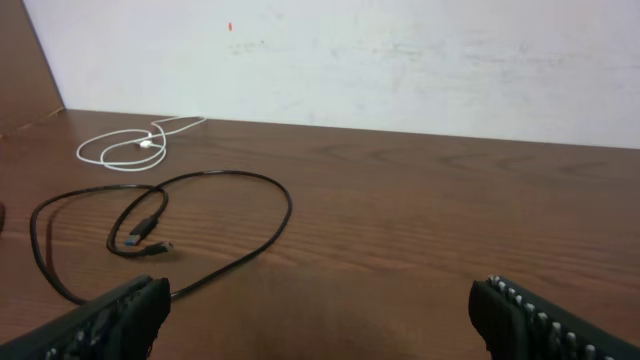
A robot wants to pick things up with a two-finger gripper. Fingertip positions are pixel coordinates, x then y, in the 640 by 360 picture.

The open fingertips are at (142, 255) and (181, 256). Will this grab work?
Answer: No

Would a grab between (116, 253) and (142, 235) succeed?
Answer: No

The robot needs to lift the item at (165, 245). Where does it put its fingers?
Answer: [[143, 276], [178, 238]]

